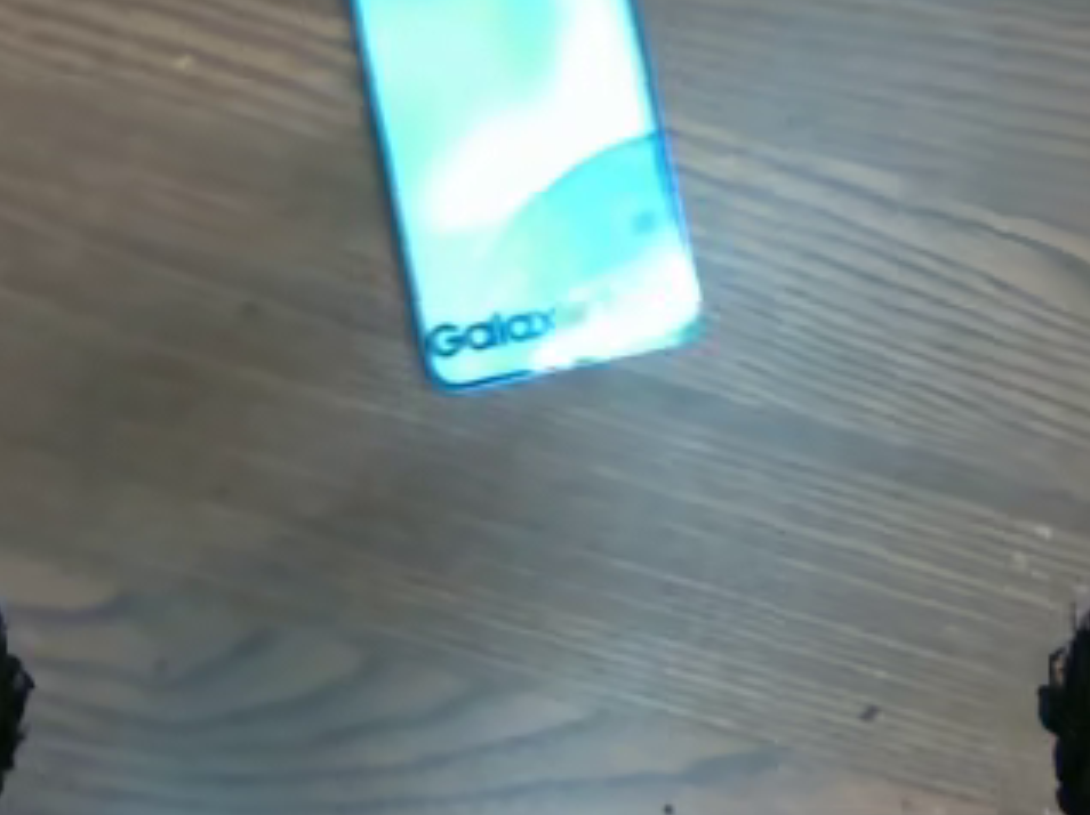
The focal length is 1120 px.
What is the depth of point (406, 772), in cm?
29.7
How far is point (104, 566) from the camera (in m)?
0.292
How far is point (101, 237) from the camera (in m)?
0.295
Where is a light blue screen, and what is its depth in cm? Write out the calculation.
Position in the image: (505, 94)
Endpoints: (369, 112), (644, 54)
Apparent size = sqrt((644 - 369)**2 + (112 - 54)**2) = 281 px
Physical size ~ 7.5 cm
Distance from the camera = focal length * physical size / apparent size = 1120 * 7.5 / 281 = 29.9 cm
